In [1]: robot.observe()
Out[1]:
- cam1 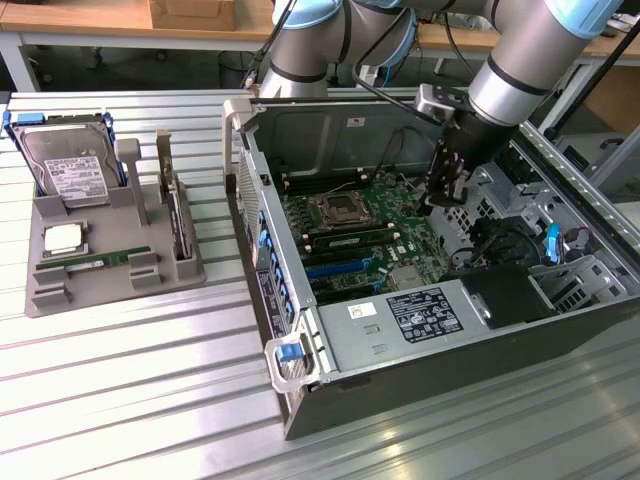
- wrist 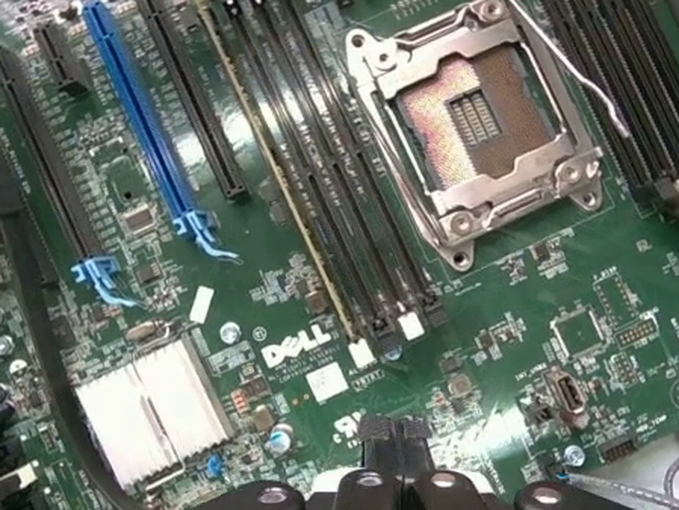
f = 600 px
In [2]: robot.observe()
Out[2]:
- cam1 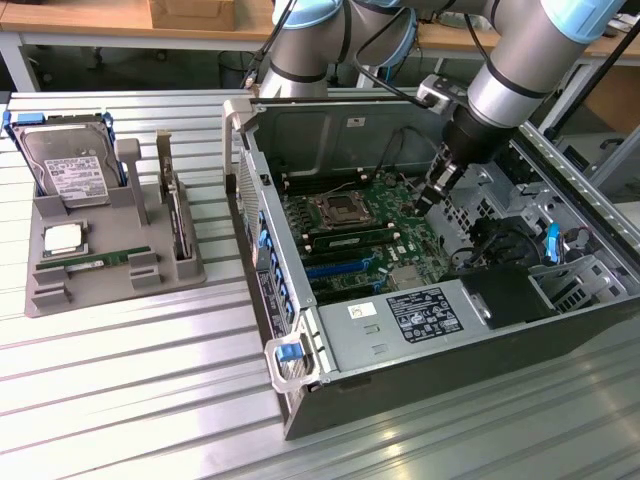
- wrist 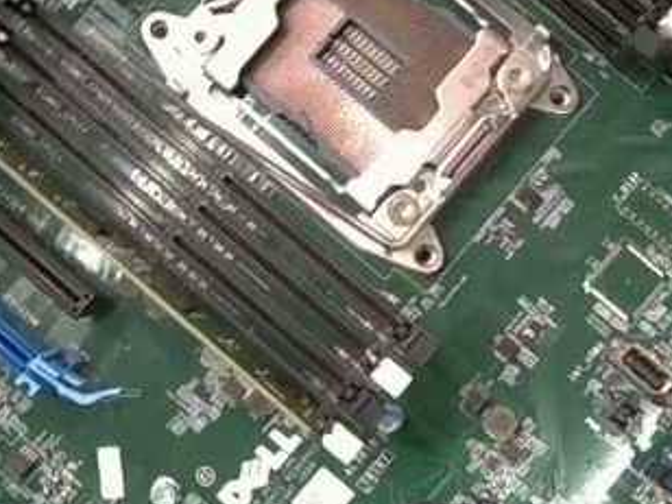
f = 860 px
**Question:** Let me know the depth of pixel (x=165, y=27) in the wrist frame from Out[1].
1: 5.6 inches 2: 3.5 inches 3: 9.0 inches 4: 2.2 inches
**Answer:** 3

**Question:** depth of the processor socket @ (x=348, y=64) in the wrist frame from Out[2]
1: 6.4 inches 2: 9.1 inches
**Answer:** 2

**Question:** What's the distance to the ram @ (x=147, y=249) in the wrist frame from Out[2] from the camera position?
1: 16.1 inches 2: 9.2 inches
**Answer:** 2

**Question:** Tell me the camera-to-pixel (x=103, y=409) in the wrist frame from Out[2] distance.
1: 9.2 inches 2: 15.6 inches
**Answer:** 1

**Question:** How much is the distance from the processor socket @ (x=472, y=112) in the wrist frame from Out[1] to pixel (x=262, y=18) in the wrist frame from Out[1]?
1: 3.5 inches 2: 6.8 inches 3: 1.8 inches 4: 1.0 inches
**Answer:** 1

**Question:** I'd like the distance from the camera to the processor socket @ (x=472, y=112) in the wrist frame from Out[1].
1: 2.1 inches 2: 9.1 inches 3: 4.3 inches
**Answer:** 2

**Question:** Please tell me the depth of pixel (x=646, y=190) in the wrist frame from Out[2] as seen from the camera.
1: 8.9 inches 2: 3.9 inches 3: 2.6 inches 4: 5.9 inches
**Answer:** 1

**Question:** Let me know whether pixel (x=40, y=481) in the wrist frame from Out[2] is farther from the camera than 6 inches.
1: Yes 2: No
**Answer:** 1

